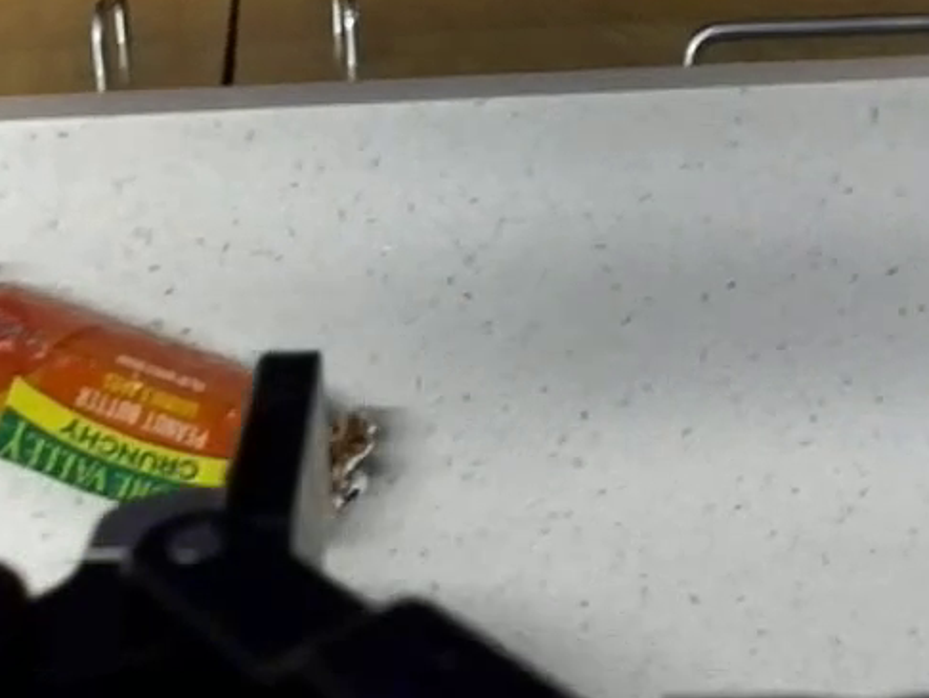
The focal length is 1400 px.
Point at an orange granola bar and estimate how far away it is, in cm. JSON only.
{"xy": [90, 385], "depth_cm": 35.2}
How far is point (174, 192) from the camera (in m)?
0.366
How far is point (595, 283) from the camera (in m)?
0.389
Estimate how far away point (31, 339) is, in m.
0.348
